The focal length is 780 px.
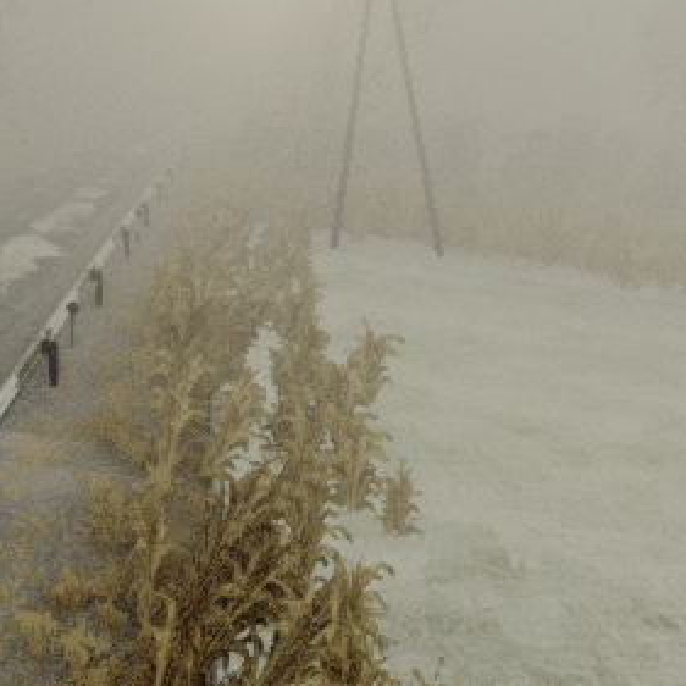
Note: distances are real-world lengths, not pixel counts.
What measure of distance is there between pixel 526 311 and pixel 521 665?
580 inches

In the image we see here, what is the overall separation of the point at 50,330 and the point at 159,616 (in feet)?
24.1

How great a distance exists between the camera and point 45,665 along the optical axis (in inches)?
324

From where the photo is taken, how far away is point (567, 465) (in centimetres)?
1554

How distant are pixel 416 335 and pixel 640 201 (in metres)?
26.0

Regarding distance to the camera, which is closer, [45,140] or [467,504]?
[467,504]

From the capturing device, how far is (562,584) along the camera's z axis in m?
12.1

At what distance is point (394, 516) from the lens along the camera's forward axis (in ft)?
39.0

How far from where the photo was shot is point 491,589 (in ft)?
38.4

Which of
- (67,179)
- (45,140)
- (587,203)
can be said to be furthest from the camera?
(45,140)

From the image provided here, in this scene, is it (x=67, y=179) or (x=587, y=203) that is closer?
(x=67, y=179)

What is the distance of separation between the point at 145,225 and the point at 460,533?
62.8 ft

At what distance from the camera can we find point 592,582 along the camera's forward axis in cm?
1226

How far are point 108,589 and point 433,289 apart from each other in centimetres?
1751

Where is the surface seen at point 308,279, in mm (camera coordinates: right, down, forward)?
(-1004, -1769, 20800)

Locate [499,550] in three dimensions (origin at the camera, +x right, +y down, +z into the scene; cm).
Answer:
(208, 284, 1262)

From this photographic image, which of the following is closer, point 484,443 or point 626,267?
point 484,443

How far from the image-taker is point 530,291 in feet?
85.0

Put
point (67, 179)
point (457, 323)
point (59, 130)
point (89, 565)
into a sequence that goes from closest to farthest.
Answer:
point (89, 565)
point (457, 323)
point (67, 179)
point (59, 130)

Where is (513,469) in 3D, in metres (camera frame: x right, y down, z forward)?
(2.79, 2.04, 15.09)
